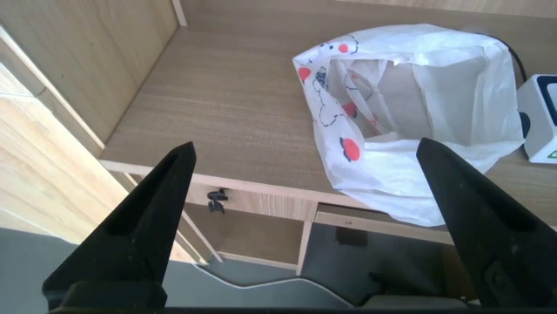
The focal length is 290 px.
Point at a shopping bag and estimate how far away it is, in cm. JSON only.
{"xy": [409, 113], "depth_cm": 44.9}
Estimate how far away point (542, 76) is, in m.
0.40
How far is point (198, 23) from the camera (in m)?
0.59
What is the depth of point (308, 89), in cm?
37.6
